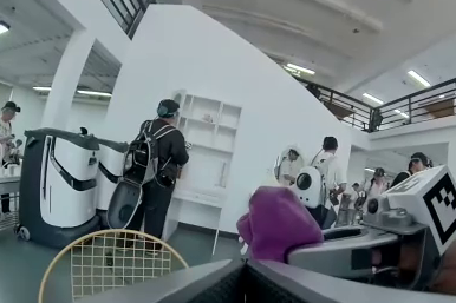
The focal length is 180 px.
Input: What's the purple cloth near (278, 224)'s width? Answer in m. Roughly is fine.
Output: 0.07 m.
